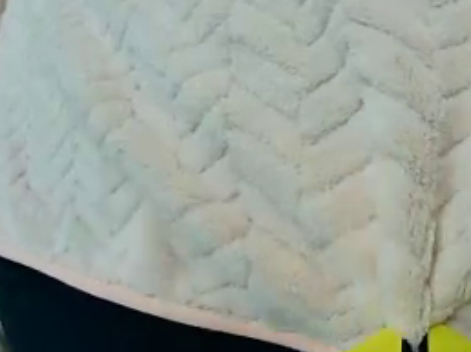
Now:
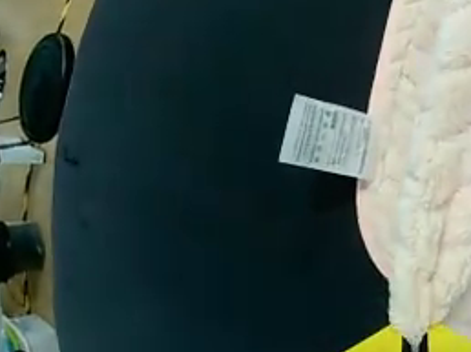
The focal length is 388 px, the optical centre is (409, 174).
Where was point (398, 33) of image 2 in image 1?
out of view
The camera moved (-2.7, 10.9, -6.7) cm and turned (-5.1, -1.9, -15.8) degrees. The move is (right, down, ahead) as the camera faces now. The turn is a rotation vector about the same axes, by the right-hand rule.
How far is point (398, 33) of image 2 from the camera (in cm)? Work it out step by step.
In image 1: out of view, so can't triangulate
Depth ≈ 17.8 cm
